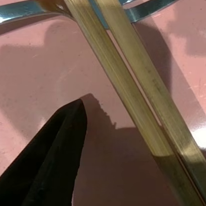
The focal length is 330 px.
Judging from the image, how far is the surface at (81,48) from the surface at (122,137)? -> 4.3 cm.
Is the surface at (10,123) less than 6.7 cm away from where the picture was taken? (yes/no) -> No.
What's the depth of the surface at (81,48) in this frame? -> 15.0 cm.
